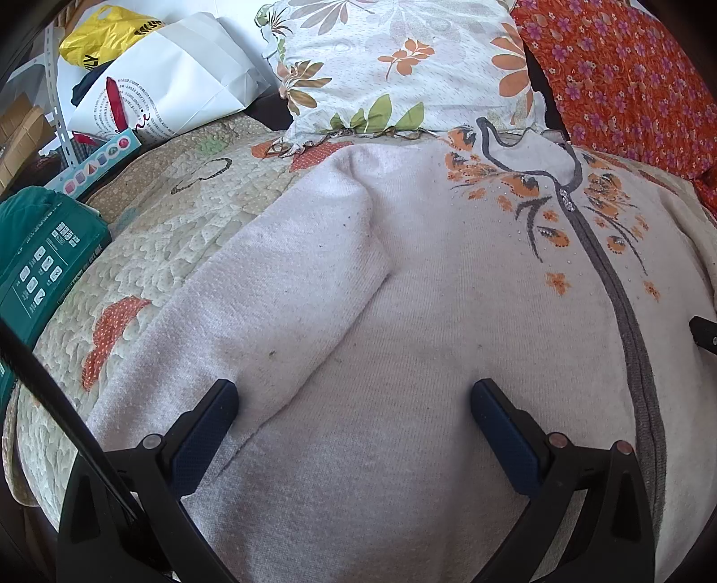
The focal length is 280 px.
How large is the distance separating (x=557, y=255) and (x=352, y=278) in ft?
0.441

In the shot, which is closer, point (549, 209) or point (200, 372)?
point (200, 372)

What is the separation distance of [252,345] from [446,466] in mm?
100

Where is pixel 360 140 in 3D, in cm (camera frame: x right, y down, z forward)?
(0.7, -21.8, 33.1)

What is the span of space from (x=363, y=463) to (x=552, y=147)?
34.8 cm

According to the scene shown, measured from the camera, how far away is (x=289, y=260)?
161mm

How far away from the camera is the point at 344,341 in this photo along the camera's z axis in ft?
0.424

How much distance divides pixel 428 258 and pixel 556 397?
10.8cm

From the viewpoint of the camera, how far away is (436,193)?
8.55 inches

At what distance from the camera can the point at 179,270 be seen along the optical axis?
188 mm

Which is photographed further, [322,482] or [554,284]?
[554,284]

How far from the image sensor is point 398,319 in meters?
0.132

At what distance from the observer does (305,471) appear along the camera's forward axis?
9.0cm

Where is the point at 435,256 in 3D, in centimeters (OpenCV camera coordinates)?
(4.9, -2.7, 16.2)

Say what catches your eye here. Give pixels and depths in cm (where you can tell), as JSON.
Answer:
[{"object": "quilted bedspread", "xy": [188, 233]}, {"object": "floral pillow", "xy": [394, 67], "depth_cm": 27.1}, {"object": "pale cardigan", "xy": [448, 291], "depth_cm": 14.1}]

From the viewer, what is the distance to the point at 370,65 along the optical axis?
27.9cm

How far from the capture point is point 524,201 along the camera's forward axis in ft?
0.575

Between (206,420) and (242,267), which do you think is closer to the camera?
(206,420)
